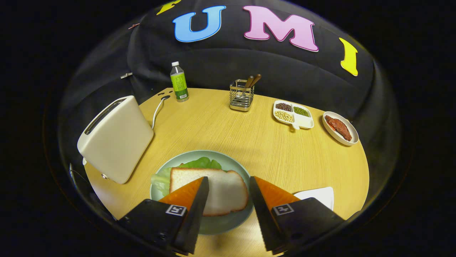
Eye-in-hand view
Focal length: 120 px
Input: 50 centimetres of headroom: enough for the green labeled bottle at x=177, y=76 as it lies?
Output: yep
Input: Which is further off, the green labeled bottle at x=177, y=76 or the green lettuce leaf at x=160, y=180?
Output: the green labeled bottle
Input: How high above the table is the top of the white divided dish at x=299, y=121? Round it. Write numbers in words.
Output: two centimetres
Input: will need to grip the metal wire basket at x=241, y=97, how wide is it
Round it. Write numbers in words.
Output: nine centimetres
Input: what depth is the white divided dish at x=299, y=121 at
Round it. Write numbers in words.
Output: thirty-six centimetres
